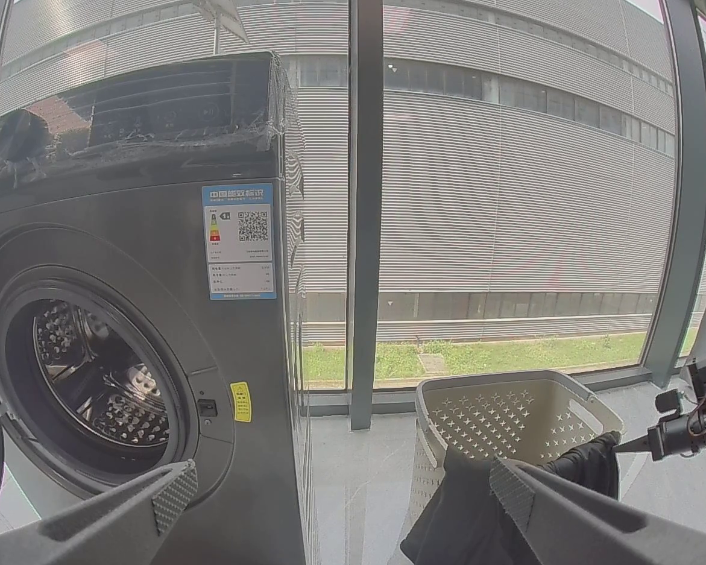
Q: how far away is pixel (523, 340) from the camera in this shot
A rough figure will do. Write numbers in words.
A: one hundred twelve centimetres
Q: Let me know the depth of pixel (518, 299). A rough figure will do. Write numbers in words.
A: one hundred eight centimetres
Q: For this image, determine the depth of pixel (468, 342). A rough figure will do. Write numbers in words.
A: one hundred ten centimetres
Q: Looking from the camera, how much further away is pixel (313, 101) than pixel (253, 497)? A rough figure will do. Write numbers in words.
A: forty-six centimetres
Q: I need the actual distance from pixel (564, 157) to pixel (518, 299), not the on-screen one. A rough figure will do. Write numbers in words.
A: fifty-three centimetres
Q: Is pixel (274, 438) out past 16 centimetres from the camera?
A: yes
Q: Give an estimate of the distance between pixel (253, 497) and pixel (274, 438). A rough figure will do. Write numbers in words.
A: twelve centimetres
